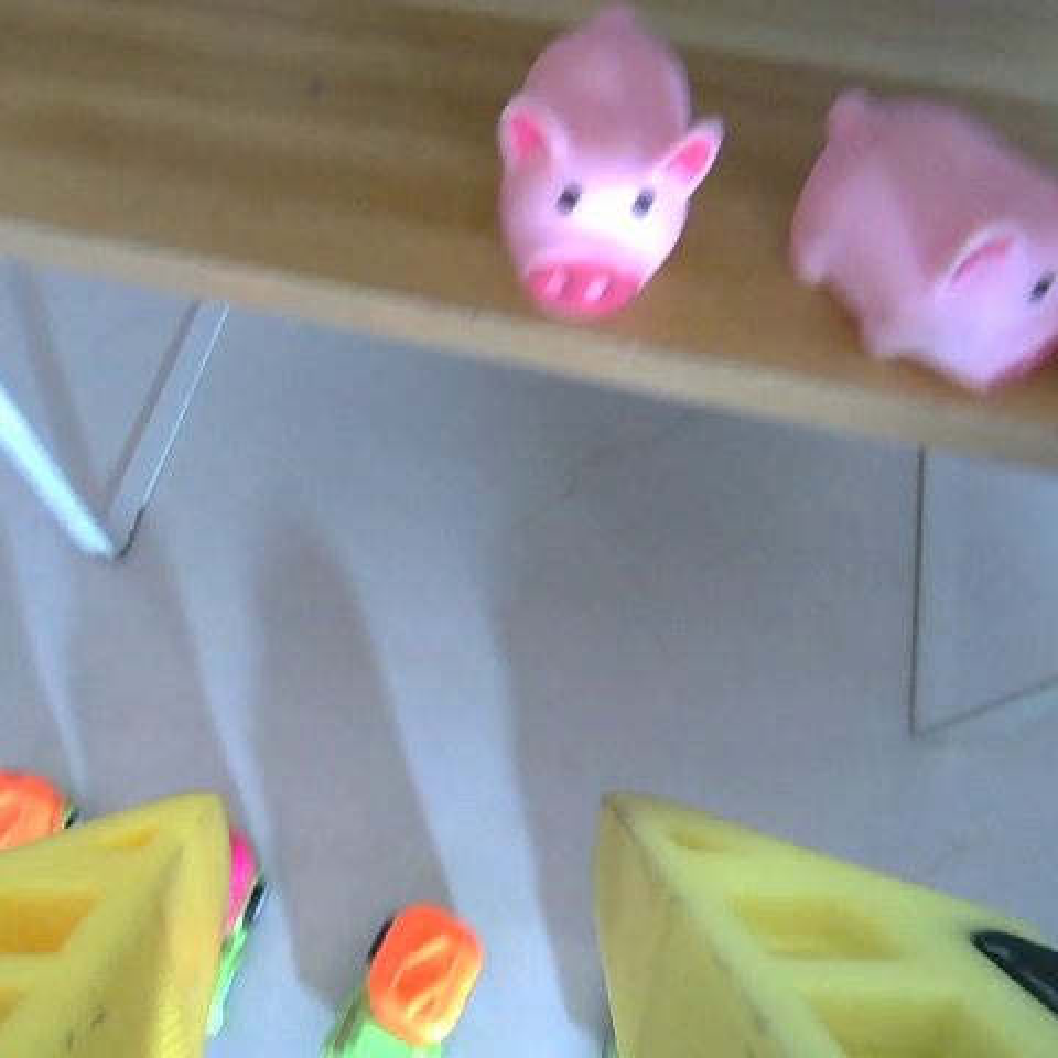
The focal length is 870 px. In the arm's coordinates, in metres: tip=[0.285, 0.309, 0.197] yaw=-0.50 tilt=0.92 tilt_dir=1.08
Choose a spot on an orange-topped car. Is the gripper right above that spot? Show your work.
Orange-topped car: at (402, 1012)
Spot straight below the gripper: (416, 902)
Offset right in the image ≈ -0.003 m
Offset up in the image ≈ -0.026 m
Image right, in the arm's axes = (cos(yaw), sin(yaw)) = (cos(-0.50), sin(-0.50)) = (0.878, -0.479)
Image up, in the arm's axes = (-sin(yaw), cos(yaw)) = (0.479, 0.878)
Move = offset right × image right + offset up × image up = -0.003 × (0.878, -0.479) + (-0.026) × (0.479, 0.878) = (-0.015, -0.021) m
New position = tip + move = (0.285, 0.309) + (-0.015, -0.021) = (0.270, 0.288) m
Length of the move = √((-0.015)² + (-0.021)²) = 0.026 m
Lined up (within 0.02 m)? 0.026 ≥ 0.02, so no
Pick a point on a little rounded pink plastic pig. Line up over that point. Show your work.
Little rounded pink plastic pig: at (605, 153)
Spot straight below the gripper: (416, 902)
Offset right in the image ≈ 0.029 m
Offset up in the image ≈ 0.099 m
Image right, in the arm's axes = (cos(yaw), sin(yaw)) = (cos(-0.50), sin(-0.50)) = (0.878, -0.479)
Image up, in the arm's axes = (-sin(yaw), cos(yaw)) = (0.479, 0.878)
Move = offset right × image right + offset up × image up = 0.029 × (0.878, -0.479) + 0.099 × (0.479, 0.878) = (0.073, 0.073) m
New position = tip + move = (0.285, 0.309) + (0.073, 0.073) = (0.358, 0.382) m
Length of the move = √(0.073² + 0.073²) = 0.103 m
Lined up to begin with (within 0.02 m)? 0.103 ≥ 0.02, so no
